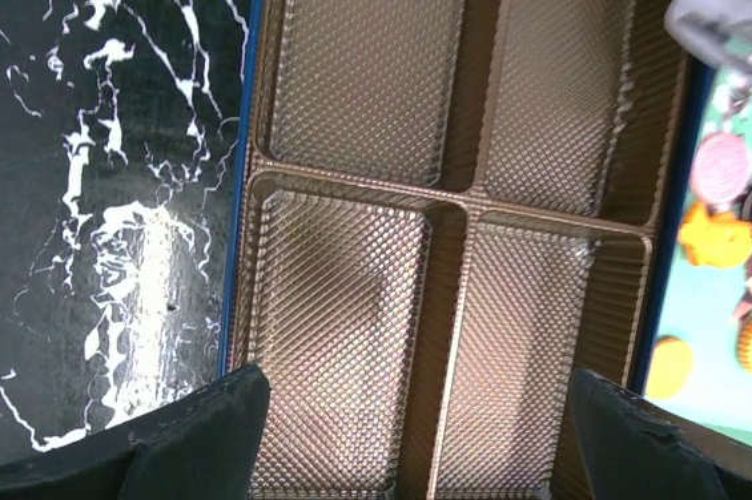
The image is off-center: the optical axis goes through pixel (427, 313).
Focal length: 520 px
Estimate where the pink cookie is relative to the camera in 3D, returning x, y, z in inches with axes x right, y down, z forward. (7.5, -4.0, 13.1)
